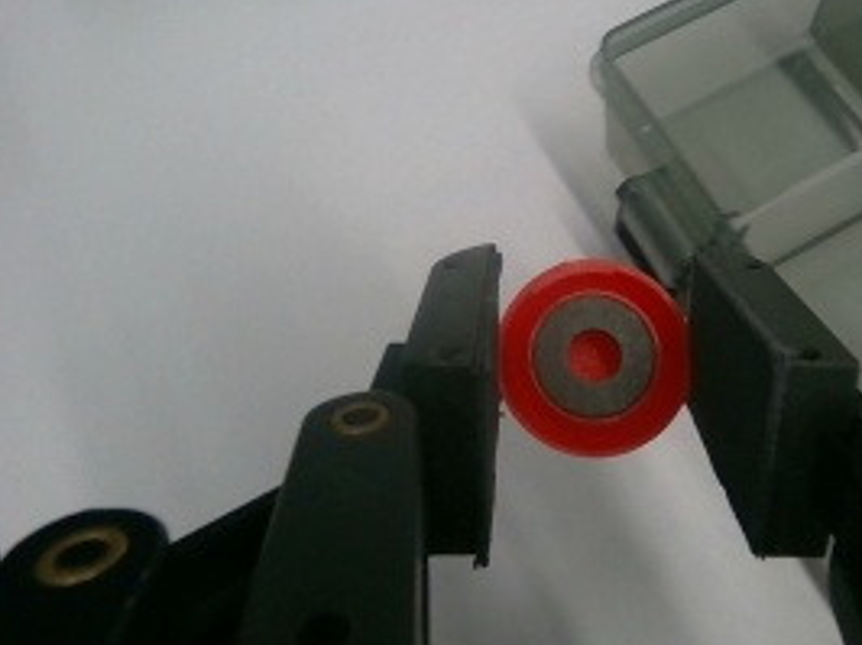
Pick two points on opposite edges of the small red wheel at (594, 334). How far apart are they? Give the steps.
Physical size ≈ 2.4 cm
Endpoints: (594, 260), (594, 455)
Size in the image = 455 - 260 = 195 px
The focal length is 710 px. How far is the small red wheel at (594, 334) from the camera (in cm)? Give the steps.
Depth = focal length · physical size / size in the image = 710 · 2.4 / 195 = 8.7 cm
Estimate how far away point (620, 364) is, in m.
0.09
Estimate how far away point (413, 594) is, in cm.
4.7
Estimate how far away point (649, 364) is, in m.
0.09
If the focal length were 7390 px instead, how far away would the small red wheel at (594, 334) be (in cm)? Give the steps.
Depth = focal length · physical size / size in the image = 7390 · 2.4 / 195 = 91.0 cm
